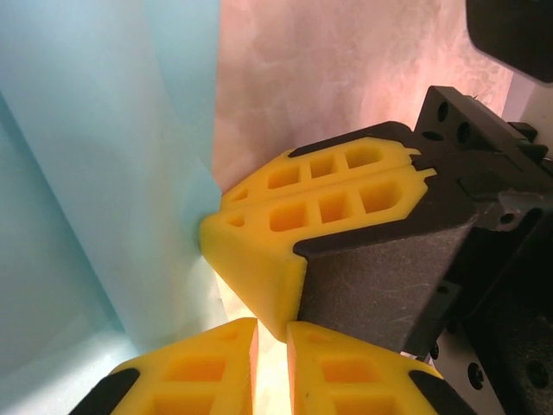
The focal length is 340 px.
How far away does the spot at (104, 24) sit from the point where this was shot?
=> 6.9 cm.
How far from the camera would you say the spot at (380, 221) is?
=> 7.5 cm.
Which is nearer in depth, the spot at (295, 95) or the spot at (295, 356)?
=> The spot at (295, 356).
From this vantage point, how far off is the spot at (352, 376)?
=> 7.2 cm.
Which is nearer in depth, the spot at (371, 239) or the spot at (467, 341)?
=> The spot at (371, 239).
